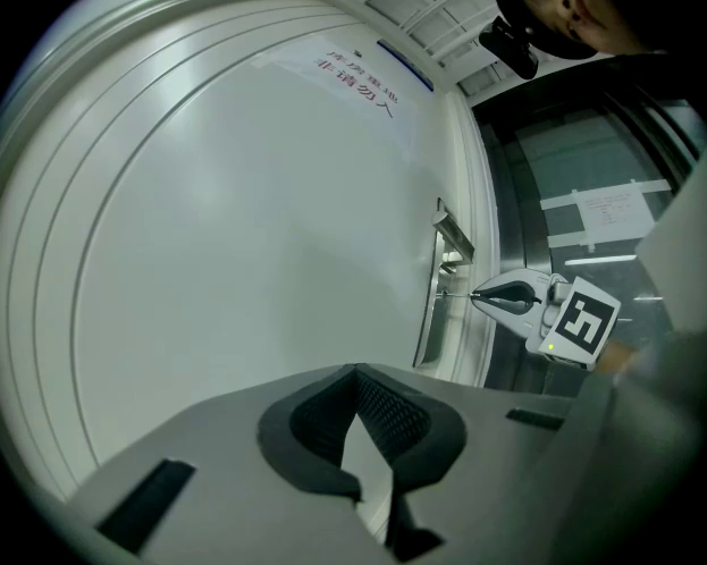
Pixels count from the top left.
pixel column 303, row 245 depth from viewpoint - 17.2 cm
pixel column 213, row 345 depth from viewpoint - 12.3 cm
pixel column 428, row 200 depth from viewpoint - 29.9 cm
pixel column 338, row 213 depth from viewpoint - 19.5 cm
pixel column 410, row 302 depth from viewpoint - 25.7 cm
